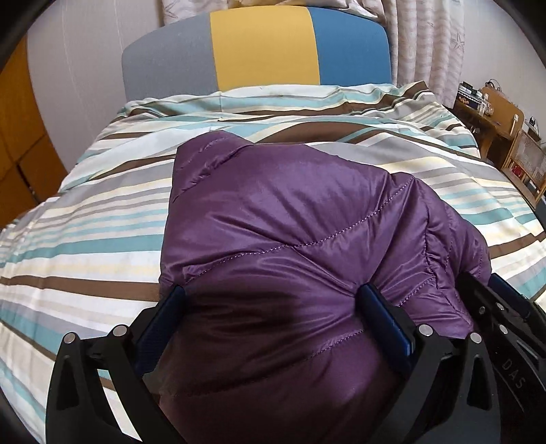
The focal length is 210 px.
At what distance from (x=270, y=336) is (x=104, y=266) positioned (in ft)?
0.609

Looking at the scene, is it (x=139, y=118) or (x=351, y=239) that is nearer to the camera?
(x=351, y=239)

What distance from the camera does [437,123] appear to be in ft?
1.609

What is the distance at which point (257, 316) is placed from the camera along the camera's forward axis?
0.090 metres

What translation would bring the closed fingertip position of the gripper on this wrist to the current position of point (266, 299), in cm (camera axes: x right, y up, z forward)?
(-0.3, 0.3, -4.0)

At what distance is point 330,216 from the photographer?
101 mm

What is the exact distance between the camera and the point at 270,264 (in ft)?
0.313

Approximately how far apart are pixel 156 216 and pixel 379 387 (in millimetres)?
231

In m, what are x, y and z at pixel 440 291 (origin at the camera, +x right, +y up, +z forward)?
(0.101, -0.038, 0.093)

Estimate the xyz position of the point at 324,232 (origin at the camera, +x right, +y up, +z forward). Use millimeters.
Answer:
(25, -2, 101)

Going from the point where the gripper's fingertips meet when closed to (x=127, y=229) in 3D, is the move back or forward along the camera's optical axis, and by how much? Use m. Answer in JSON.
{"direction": "forward", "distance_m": 0.058}

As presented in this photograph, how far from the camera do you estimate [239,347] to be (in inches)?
3.33

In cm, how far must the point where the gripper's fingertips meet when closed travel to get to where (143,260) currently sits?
12.5

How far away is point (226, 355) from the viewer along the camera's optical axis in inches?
3.27

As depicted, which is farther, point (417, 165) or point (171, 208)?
point (417, 165)

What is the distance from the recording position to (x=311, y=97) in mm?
643

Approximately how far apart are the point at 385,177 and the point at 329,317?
8.2cm

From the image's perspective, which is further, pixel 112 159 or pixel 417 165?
pixel 112 159

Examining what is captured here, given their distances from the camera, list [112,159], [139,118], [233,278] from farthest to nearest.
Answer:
[139,118] > [112,159] > [233,278]

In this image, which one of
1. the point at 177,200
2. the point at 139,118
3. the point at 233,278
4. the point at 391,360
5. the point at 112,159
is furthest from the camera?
the point at 139,118

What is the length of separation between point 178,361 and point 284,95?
76.6cm

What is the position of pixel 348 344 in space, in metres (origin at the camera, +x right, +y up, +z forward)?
(0.035, -0.054, 0.082)

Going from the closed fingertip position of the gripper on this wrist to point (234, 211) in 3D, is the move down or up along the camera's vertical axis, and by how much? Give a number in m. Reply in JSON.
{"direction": "up", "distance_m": 0.043}

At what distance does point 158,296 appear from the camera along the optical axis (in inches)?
5.72

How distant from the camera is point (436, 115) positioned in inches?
19.46

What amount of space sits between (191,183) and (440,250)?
157 millimetres

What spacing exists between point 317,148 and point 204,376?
0.892 feet
